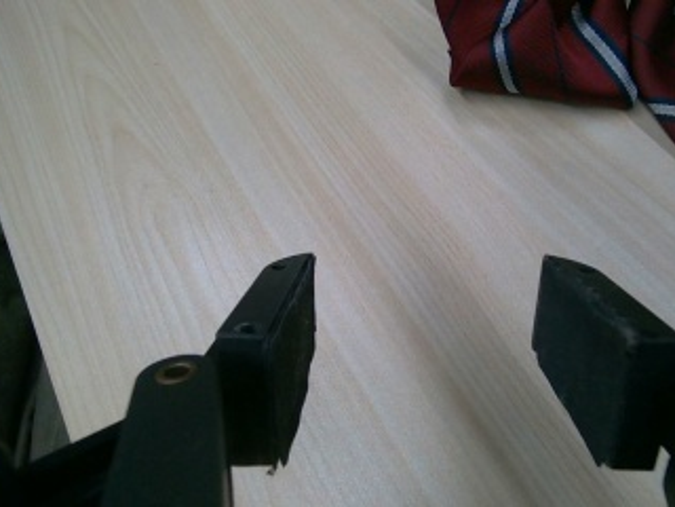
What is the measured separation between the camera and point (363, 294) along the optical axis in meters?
0.168

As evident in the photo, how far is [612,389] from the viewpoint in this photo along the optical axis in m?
0.068

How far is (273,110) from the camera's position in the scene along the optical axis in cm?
20.4

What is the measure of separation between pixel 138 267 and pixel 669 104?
212mm

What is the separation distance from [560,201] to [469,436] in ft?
0.282

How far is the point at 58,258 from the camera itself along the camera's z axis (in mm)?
215

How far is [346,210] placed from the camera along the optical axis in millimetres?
180

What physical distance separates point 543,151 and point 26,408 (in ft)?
0.990

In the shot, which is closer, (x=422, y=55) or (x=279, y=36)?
(x=422, y=55)

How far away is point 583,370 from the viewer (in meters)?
0.078

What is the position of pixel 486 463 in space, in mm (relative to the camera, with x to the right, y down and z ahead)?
(47, 66, 139)

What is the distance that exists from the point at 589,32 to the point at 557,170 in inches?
1.91

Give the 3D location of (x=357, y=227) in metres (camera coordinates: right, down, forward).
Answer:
(0.008, -0.010, 0.176)

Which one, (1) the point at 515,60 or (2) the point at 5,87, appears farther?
(2) the point at 5,87

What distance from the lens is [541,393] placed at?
5.52 inches

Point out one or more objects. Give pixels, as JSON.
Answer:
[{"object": "red striped tie", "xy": [633, 51]}]

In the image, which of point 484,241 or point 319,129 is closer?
point 484,241

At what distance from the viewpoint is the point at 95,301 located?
0.664 ft
